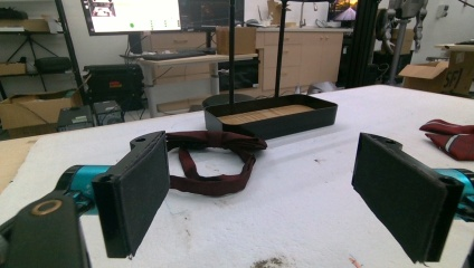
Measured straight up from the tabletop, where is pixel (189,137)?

2.2 cm

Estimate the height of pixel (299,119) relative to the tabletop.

2.1 cm

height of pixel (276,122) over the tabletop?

2.3 cm

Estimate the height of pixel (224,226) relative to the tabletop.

0.0 cm

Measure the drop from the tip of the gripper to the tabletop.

8.6 cm

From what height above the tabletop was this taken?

13.7 cm

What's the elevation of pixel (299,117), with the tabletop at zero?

2.4 cm

